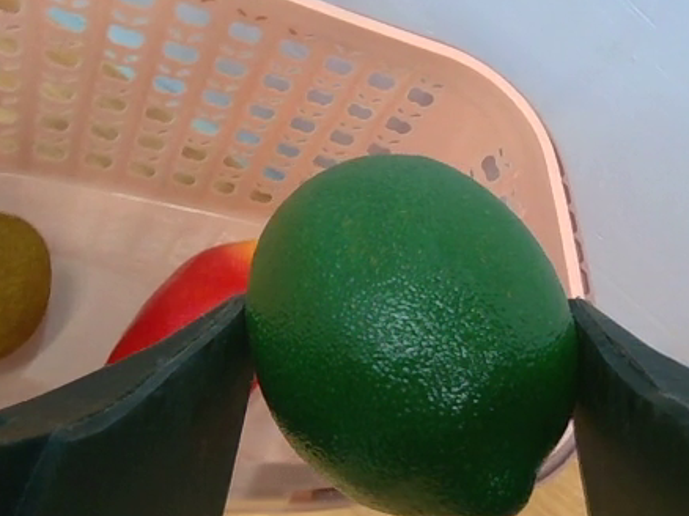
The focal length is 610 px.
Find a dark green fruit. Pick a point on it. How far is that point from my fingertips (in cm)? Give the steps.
Where the fingertips would meet: at (410, 314), depth ≈ 14.9 cm
Dark green fruit: at (411, 332), depth ≈ 10.7 cm
Ahead = object depth − fingertip depth = 10.7 − 14.9 = -4.2 cm
Right of the fingertips ≈ 0.2 cm
Down from the fingertips ≈ -0.2 cm
Total distance = √(ahead² + right² + down²) = √((-4.2)² + 0.2² + (-0.2)²) = 4.2 cm
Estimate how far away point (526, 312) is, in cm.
11.6
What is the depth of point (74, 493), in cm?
7.1
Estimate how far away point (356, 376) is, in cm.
10.6
